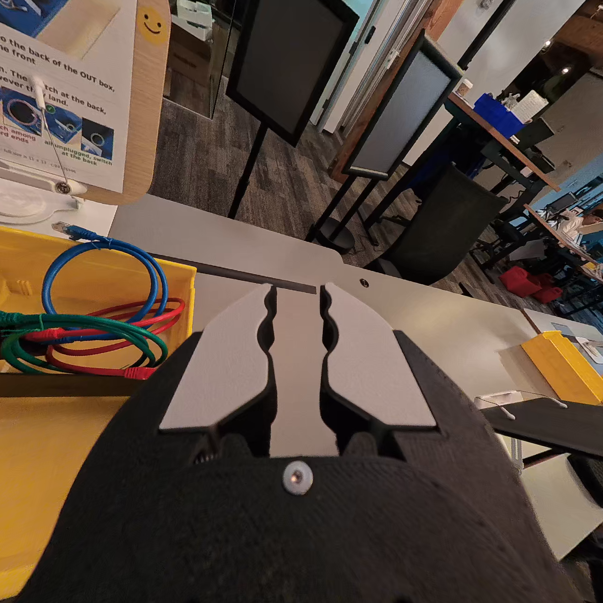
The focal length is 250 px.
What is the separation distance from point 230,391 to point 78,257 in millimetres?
329

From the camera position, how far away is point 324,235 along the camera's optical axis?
6.587ft

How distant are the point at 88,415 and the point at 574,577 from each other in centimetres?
257.6

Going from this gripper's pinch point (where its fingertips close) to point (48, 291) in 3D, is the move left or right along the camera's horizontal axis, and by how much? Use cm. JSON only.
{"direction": "left", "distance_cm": 25.6}

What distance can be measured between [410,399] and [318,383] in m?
0.41

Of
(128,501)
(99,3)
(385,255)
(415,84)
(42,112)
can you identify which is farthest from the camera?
(385,255)

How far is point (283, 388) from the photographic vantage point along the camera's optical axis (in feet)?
1.38

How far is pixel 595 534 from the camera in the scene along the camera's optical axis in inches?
41.89

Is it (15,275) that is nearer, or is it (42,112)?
(42,112)

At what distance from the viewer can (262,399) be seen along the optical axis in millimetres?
71

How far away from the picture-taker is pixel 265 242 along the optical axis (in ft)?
1.99

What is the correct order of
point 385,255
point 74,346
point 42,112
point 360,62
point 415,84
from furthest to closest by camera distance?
point 360,62 > point 385,255 > point 415,84 > point 74,346 > point 42,112

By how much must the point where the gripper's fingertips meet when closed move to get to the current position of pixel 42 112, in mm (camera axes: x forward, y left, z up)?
(101, 250, 177)

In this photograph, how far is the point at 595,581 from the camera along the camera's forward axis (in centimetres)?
122.4

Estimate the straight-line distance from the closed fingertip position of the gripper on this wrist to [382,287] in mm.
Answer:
714

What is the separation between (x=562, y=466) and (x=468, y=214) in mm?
951

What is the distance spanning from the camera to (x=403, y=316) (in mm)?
779

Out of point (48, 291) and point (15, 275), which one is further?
point (15, 275)

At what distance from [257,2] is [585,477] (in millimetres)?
1543

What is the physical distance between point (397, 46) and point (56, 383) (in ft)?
15.40

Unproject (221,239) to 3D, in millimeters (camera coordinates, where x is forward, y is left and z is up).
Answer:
(543, 171, 133)

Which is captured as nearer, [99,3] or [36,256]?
[99,3]

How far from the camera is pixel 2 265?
28.1cm

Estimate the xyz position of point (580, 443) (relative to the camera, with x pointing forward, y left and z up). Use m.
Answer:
(0.325, -0.359, -0.183)

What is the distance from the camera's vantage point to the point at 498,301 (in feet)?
10.97

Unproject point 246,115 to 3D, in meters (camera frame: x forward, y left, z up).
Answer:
(2.774, 0.604, 2.040)

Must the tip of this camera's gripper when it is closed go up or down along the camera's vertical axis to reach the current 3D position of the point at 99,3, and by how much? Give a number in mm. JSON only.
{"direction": "up", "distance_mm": 253}
